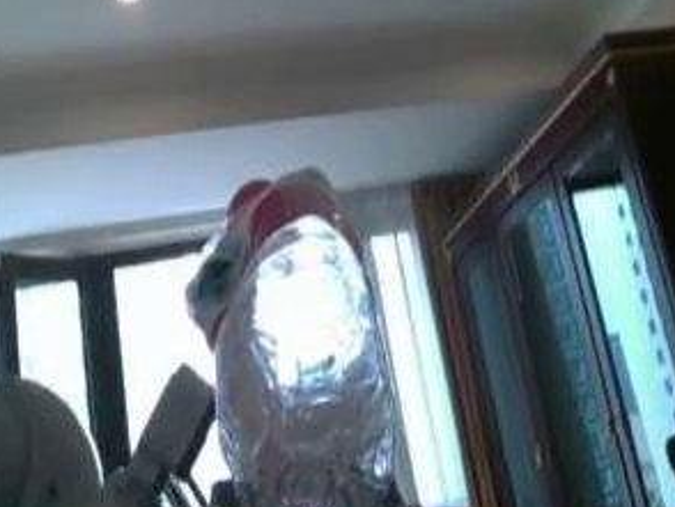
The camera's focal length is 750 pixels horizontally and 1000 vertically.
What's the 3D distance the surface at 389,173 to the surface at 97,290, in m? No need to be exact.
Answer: 1.62 m.
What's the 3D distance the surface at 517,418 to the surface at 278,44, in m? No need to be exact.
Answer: 1.74 m.
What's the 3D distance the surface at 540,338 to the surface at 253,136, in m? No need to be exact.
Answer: 1.44 m.
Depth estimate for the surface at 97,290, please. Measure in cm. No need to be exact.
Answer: 385 cm.
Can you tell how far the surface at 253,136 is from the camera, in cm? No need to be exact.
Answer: 320 cm.
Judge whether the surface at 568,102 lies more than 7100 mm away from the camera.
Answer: No.
